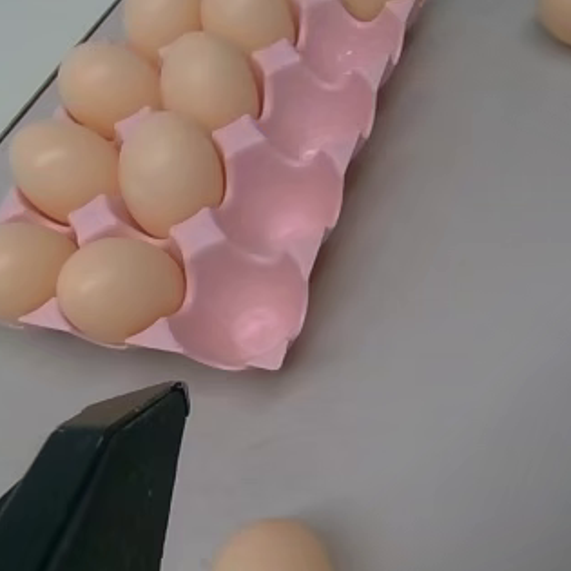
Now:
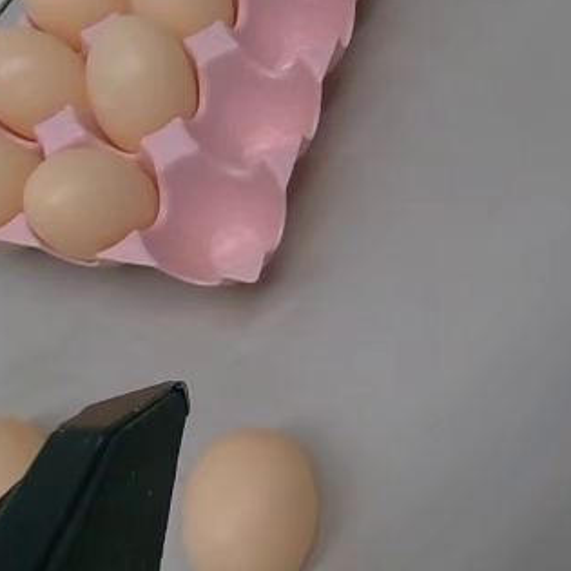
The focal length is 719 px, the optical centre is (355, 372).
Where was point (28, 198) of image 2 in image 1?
[61, 284]
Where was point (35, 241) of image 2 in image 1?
[65, 326]
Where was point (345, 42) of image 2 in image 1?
[366, 132]
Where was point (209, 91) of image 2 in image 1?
[235, 181]
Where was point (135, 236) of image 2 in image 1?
[162, 322]
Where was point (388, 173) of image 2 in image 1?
[408, 258]
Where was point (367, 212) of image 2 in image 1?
[387, 297]
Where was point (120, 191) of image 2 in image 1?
[149, 278]
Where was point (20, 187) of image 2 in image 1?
[55, 273]
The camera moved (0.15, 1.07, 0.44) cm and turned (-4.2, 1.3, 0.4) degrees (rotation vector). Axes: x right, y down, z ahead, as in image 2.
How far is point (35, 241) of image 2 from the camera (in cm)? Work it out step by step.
In image 1: (65, 326)
Lens distortion: small
Corrected for the turn = (65, 326) rotated by (4.2, -1.3, -0.4) degrees = (43, 274)
Shift in y = 274 - 241 = 33 px
Pixels from centre = 274 - 372 = -98 px
Depth = (focal length × move down - pixels from centre × move ahead) / shift = (719 × 1.07 - (-98) × 0.44) / 33 = (769.33 - (-43.12)) / 33 = 812.45 / 33 = 24.6 cm
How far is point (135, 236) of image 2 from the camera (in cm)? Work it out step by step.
In image 1: (162, 322)
Lens distortion: small
Corrected for the turn = (162, 322) rotated by (4.2, -1.3, -0.4) degrees = (142, 270)
Shift in y = 270 - 236 = 34 px
Pixels from centre = 270 - 372 = -102 px
Depth = (focal length × move down - pixels from centre × move ahead) / shift = (719 × 1.07 - (-102) × 0.44) / 34 = (769.33 - (-44.88)) / 34 = 814.21 / 34 = 23.9 cm
